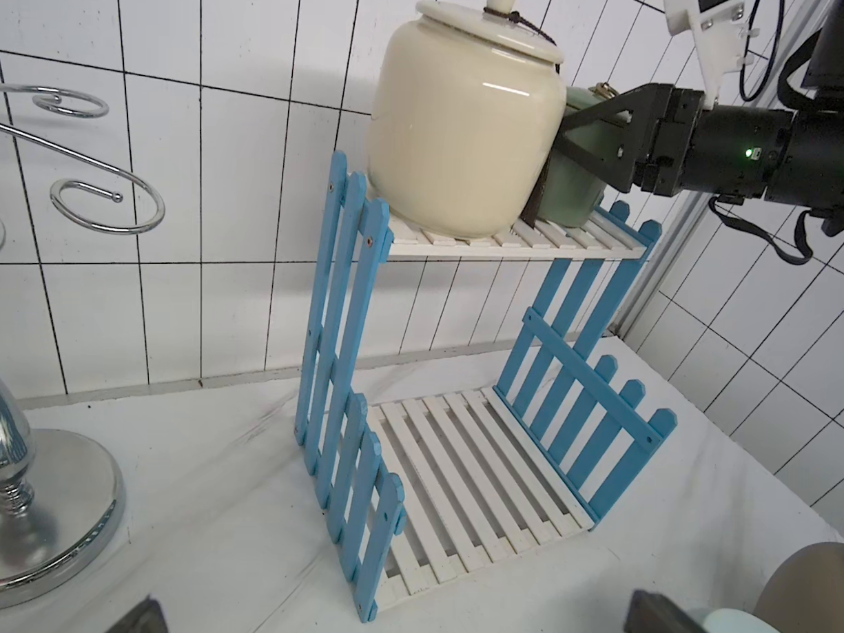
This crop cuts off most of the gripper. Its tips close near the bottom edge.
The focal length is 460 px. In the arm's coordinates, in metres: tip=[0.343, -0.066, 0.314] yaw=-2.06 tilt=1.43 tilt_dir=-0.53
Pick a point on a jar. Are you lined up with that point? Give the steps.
Jar: pixel (471, 90)
Spot straight below the gripper: below the image
Error right in the image ≈ 0.032 m
Error up in the image ≈ 0.248 m
Image right, in the arm's axes = (cos(yaw), sin(yaw)) = (cos(-2.06), sin(-2.06)) = (-0.470, -0.883)
Image up, in the arm's axes = (-sin(yaw), cos(yaw)) = (0.883, -0.470)
Move = error right × image right + error up × image up = 0.032 × (-0.470, -0.883) + 0.248 × (0.883, -0.470) = (0.204, -0.145) m
Goal = tip + move = (0.343, -0.066) + (0.204, -0.145) = (0.547, -0.211) m
Distance to move = √(0.204² + (-0.145)²) = 0.250 m
Lined up (within 0.02 m)? 0.250 ≥ 0.02, so no
